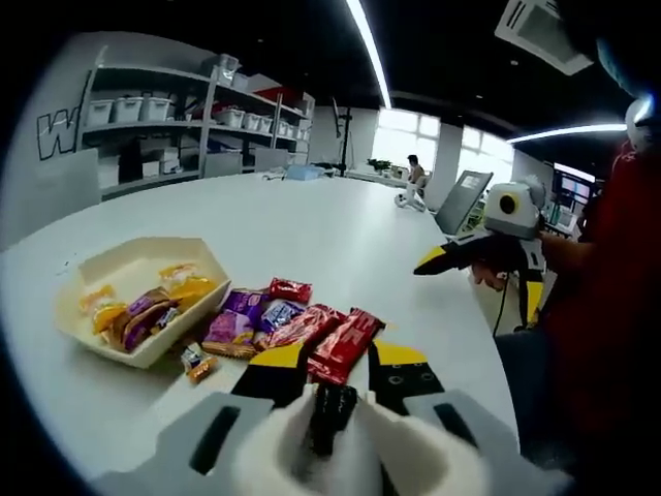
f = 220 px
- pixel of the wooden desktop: Not in frame.
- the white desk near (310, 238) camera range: 38.7 cm.
